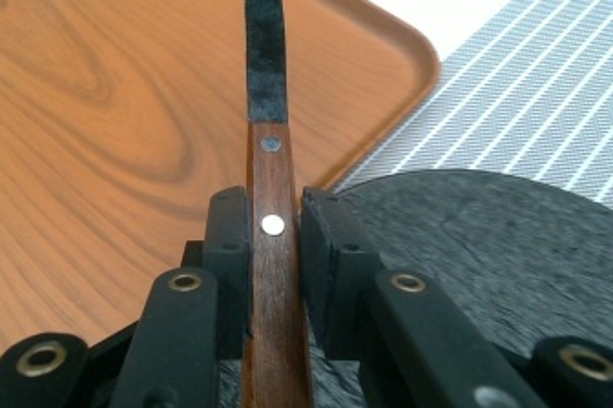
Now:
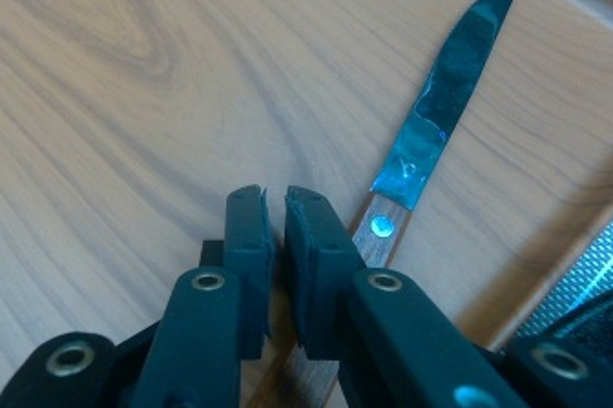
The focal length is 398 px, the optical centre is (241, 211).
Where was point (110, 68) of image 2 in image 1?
[71, 97]
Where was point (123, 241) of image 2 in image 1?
[78, 194]
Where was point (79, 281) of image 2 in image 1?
[52, 218]
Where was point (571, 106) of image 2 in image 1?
[360, 98]
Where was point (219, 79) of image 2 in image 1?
[139, 99]
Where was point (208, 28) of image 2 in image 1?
[133, 69]
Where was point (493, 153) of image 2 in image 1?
[308, 129]
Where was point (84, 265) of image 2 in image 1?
[56, 209]
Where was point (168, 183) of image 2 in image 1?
[106, 160]
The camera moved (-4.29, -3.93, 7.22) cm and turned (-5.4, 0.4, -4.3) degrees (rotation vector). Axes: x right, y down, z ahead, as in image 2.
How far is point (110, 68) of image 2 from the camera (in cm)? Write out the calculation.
Match in image 1: (71, 97)
Lens distortion: small
With the camera's turn undone = (71, 97) rotated by (5.4, -0.4, 4.3) degrees = (73, 42)
Shift in x = 73 − 110 = -37 px
Pixels from centre = 73 − 241 = -168 px
Depth = (focal length × move right − pixels from centre × move ahead) / shift = (398 × (-4.29) − (-168) × 7.22) / (-37) = (-1707.42 − (-1212.96)) / (-37) = -494.46 / (-37) = 13.4 cm
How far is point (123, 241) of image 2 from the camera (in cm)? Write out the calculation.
Match in image 1: (78, 194)
Lens distortion: small
With the camera's turn undone = (78, 194) rotated by (5.4, -0.4, 4.3) degrees = (76, 144)
Shift in y = 144 − 241 = -97 px
Pixels from centre = 144 − 211 = -67 px
Depth = (focal length × move down − pixels from centre × move ahead) / shift = (398 × (-3.93) − (-67) × 7.22) / (-97) = (-1564.14 − (-483.74)) / (-97) = -1080.4 / (-97) = 11.1 cm
